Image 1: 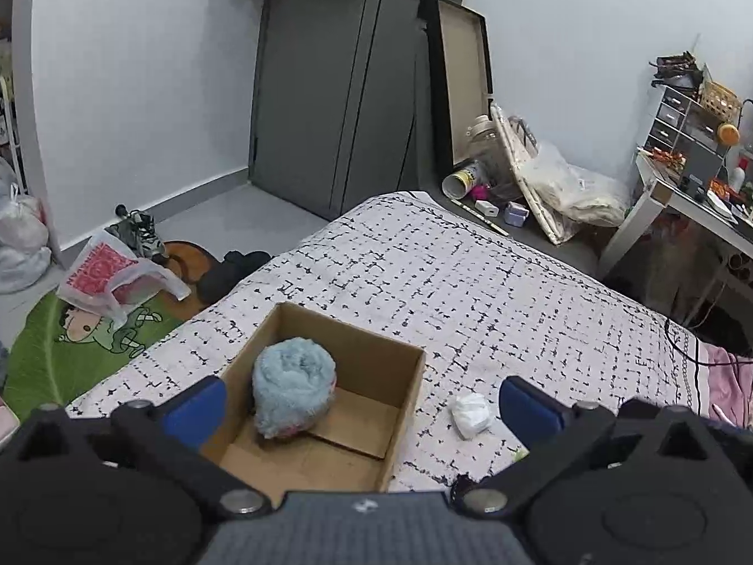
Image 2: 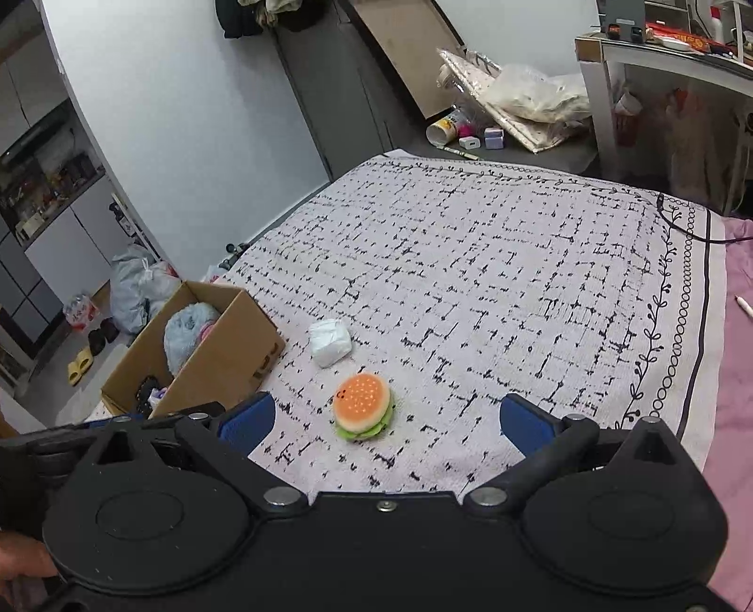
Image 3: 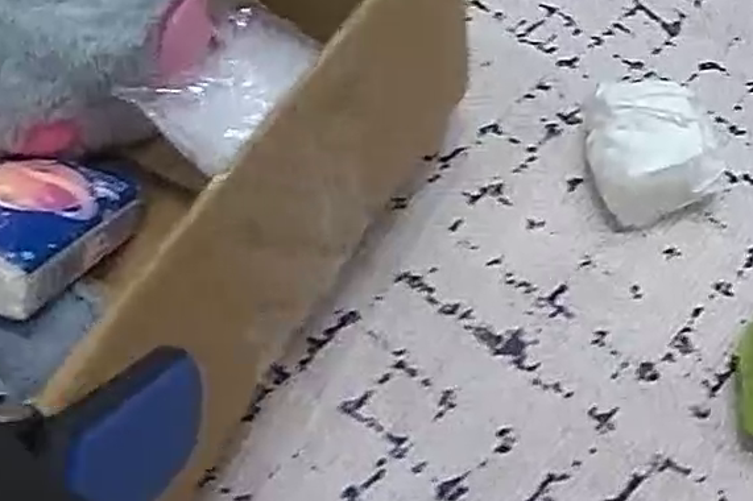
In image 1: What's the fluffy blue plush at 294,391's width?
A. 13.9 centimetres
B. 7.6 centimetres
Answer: B.
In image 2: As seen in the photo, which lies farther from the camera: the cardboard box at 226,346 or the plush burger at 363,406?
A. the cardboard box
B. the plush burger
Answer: A.
